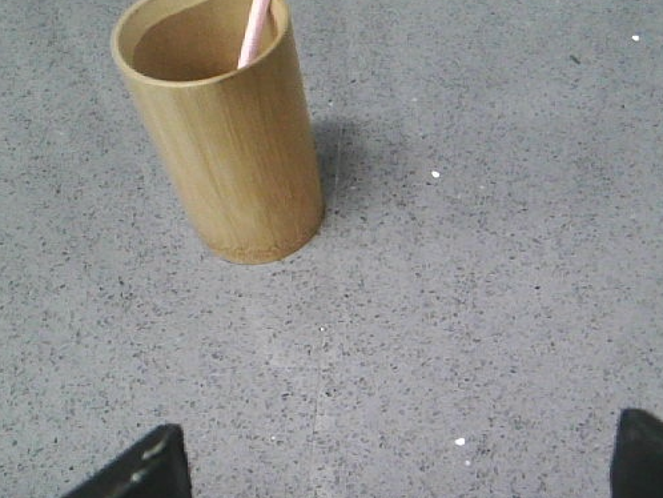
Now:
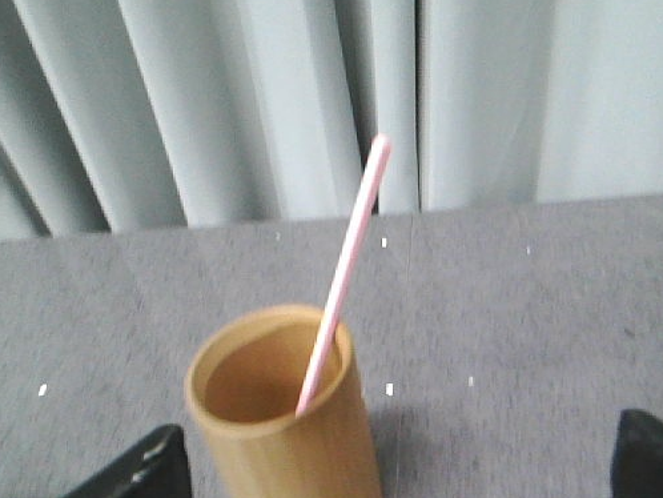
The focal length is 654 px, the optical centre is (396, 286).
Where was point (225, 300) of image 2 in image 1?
hidden
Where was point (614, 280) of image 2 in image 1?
[567, 8]
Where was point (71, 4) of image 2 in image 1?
out of view
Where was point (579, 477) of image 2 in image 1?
[510, 184]
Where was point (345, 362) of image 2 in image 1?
[281, 31]
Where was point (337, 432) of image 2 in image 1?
[274, 100]
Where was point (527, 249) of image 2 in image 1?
out of view
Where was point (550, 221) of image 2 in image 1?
out of view
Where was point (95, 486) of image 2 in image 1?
on the gripper
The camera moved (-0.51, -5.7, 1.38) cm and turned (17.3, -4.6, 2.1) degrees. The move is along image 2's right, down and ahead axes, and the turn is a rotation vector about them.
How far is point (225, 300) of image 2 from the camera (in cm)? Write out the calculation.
Same point in image 1: hidden, so can't triangulate
Estimated depth ≈ 57.4 cm
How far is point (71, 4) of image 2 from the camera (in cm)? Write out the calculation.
Same point in image 1: out of view, so can't triangulate
Estimated depth ≈ 56.6 cm
